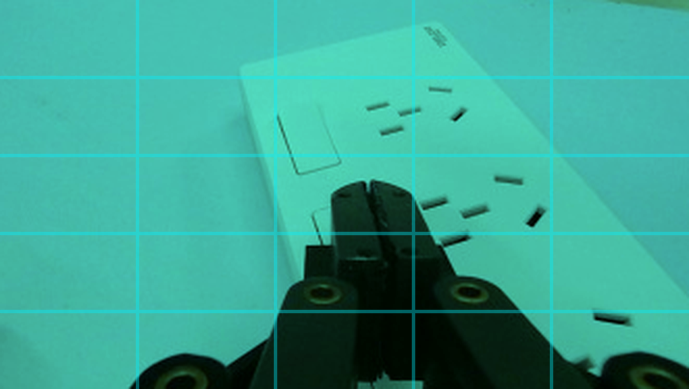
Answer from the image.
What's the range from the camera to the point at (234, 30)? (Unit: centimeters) 23.2 cm.
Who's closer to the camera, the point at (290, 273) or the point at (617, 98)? The point at (290, 273).
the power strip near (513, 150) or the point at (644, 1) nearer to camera The power strip near (513, 150).
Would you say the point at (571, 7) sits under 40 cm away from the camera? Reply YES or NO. YES.
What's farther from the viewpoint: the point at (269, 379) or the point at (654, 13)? The point at (654, 13).
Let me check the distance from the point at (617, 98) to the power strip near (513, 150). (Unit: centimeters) 8.2 cm.
